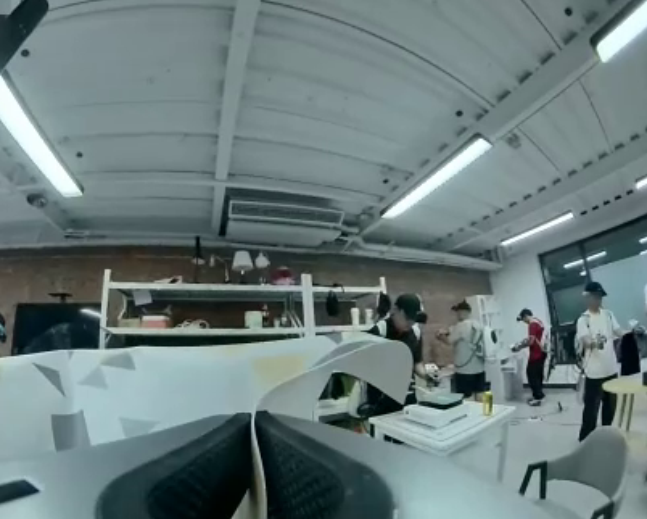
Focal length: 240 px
Operator: What's the distance to the surface at <44, 289> from the camera position, in feet? Digits only.
Robot: 5
Operator: What's the distance to the surface at <391, 232> from the camera position, in feet? Digits only.
Robot: 12
Operator: What's the distance to the surface at <359, 142> from the camera position, in feet? Digits only.
Robot: 7
Operator: What's the distance to the surface at <342, 137> from the camera position, in feet? Digits only.
Robot: 7
Operator: What's the distance to the surface at <338, 295> from the camera position, in feet? Digits only.
Robot: 8
Operator: What's the distance to the surface at <177, 124> from the camera position, in feet? Digits only.
Robot: 5
Operator: Work out how far the surface at <391, 215> is from the camera's viewpoint. Report lengths in feet. Digits only.
Robot: 8
Operator: What's the straight distance from the surface at <391, 232> over to the surface at <177, 124>, in feet? Digits only.
Robot: 10
